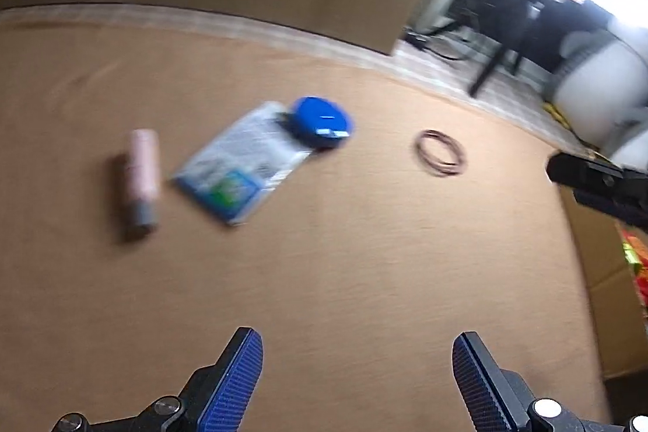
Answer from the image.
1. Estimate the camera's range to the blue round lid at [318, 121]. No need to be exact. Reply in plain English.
265 millimetres.
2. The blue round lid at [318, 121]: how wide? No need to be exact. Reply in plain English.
48 millimetres, roughly.
